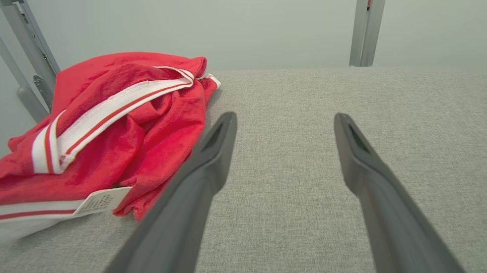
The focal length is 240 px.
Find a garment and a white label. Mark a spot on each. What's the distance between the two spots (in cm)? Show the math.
Garment: at (113, 140), depth ≈ 23.5 cm
White label: at (102, 201), depth ≈ 17.5 cm
Offset in the image plane ≈ 4.9 cm
Depth offset = 23.5 − 17.5 = 6.0 cm
Straight-line distance = √(offset in the image plane² + depth offset²) = √(4.9² + 6.0²) = 7.7 cm
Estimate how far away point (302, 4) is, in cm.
67.6
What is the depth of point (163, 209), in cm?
6.2
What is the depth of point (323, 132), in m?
0.285
